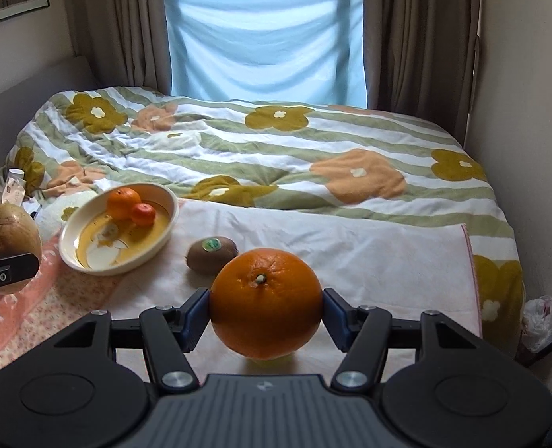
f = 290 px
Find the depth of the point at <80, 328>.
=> 2.9 inches.
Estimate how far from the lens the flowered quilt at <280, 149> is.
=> 38.0 inches.
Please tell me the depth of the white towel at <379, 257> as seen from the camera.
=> 14.6 inches.
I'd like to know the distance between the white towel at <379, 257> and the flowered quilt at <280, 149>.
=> 26.5 inches.
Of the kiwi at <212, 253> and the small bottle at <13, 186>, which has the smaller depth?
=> The kiwi.
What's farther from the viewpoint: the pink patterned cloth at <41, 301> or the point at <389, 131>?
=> The point at <389, 131>.
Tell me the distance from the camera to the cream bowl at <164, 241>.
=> 14.9 inches.
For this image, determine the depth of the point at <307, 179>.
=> 32.9 inches.
